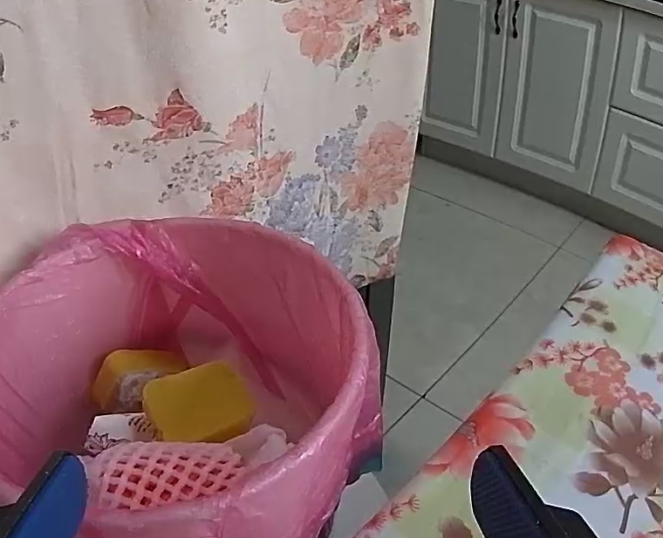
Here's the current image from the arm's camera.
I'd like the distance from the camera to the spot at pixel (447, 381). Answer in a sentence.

Seen from the camera, the spot at pixel (447, 381) lies at a depth of 1.149 m.

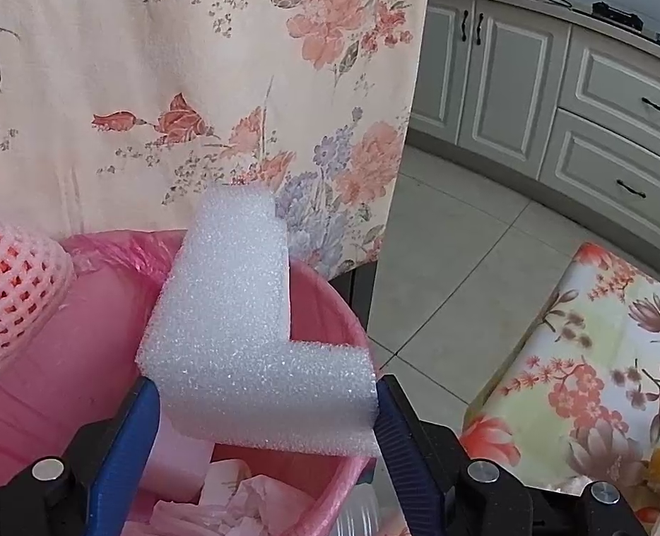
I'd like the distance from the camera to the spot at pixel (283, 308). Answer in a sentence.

Seen from the camera, the spot at pixel (283, 308) lies at a depth of 0.119 m.

